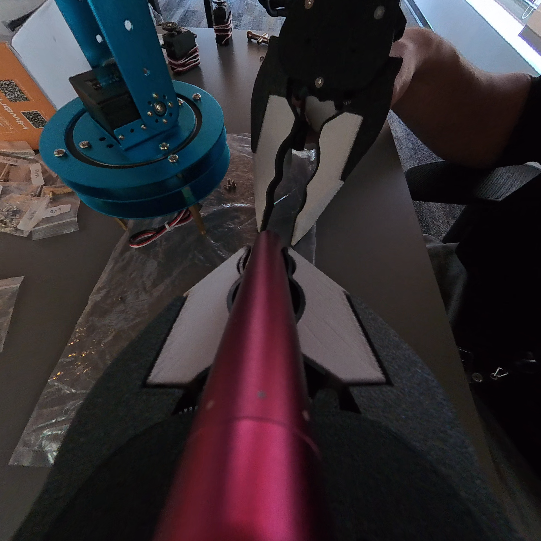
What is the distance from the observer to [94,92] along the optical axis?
127 mm

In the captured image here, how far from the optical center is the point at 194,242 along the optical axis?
0.203 m

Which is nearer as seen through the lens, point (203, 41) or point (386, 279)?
point (386, 279)

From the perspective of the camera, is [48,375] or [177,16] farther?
[177,16]

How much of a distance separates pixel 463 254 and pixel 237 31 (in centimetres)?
55.0

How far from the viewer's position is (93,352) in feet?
0.522

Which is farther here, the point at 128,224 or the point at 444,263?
the point at 444,263

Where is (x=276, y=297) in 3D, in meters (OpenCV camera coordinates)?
(0.002, 0.010, 0.083)

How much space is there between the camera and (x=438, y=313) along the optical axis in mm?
178

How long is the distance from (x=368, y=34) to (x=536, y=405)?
1.200 feet

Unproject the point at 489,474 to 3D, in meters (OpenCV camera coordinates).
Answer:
(0.128, 0.120, 0.133)

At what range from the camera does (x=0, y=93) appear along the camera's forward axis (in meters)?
0.204

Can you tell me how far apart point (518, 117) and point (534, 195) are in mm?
91

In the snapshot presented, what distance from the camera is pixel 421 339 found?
0.553ft

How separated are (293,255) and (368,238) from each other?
0.118m

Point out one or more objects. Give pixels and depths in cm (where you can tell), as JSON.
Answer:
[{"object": "magenta screwdriver", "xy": [257, 351], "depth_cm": 6.1}, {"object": "clear plastic bag", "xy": [146, 278]}, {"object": "orange box", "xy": [17, 96], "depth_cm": 20.8}]

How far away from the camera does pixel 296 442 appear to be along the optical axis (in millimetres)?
47

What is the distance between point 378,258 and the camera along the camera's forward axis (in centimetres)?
20.0
